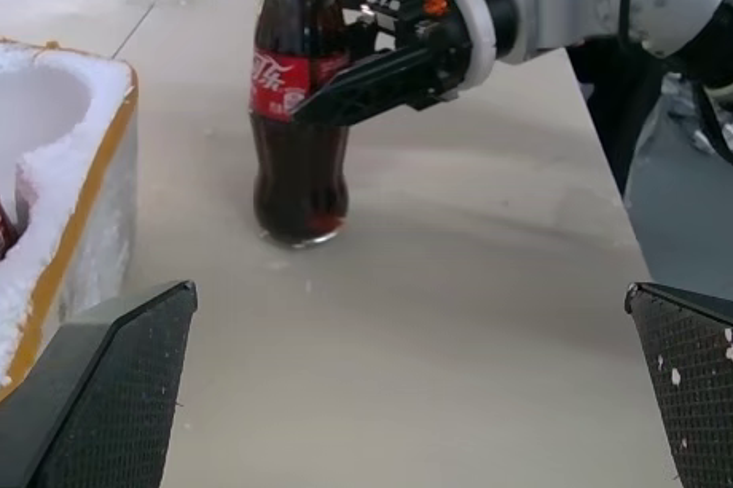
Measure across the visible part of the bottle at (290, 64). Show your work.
Real size ≈ 4.3 cm
Opposite edges: (254, 64), (343, 65)
Apparent size = sqrt((343 - 254)^2 + (65 - 64)^2) = 89 px
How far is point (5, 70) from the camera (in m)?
0.280
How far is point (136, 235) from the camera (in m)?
0.343
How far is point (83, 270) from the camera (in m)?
0.243
